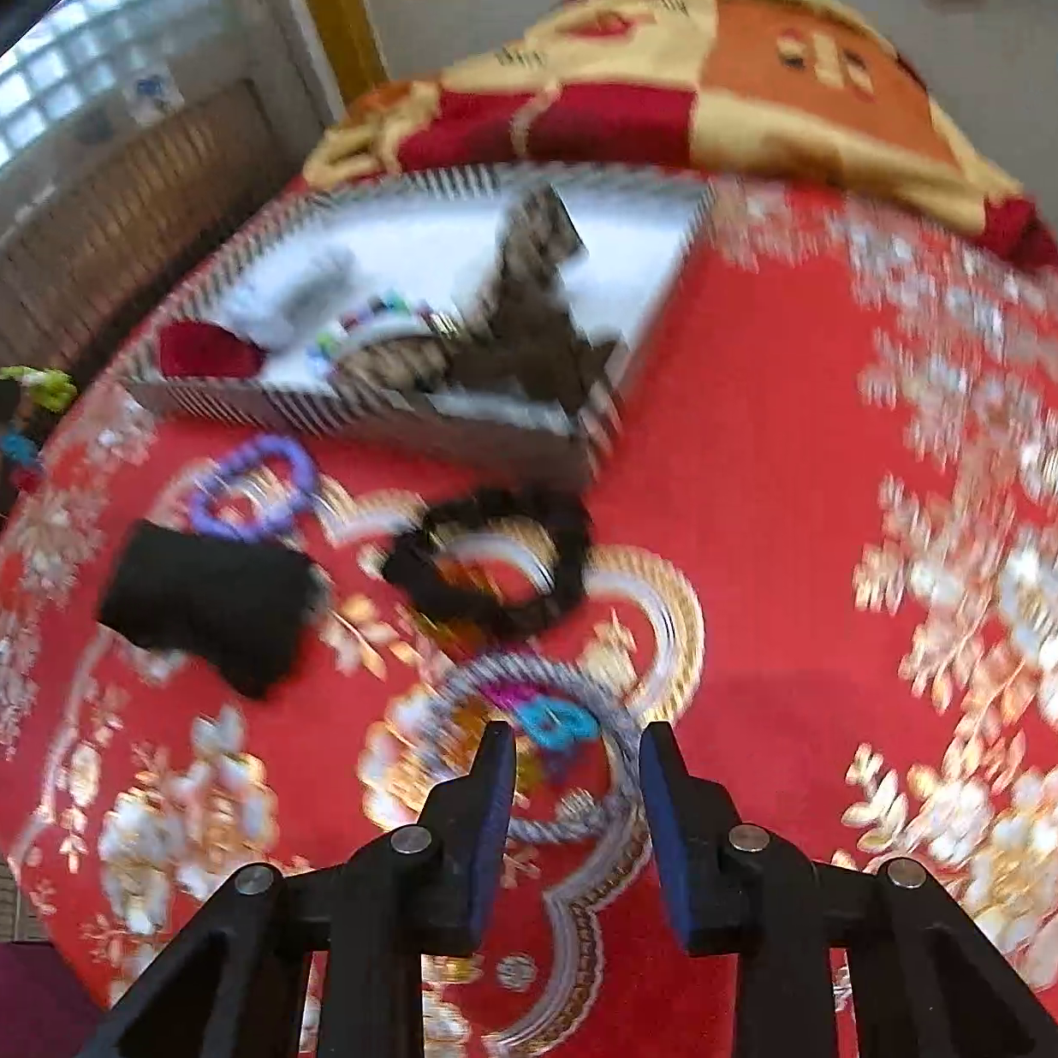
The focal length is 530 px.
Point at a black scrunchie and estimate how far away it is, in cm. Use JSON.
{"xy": [561, 513], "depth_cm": 17.0}
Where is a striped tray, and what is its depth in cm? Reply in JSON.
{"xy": [518, 439], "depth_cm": 16.3}
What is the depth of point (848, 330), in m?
0.21
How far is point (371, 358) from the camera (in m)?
0.17
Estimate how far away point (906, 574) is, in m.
0.16
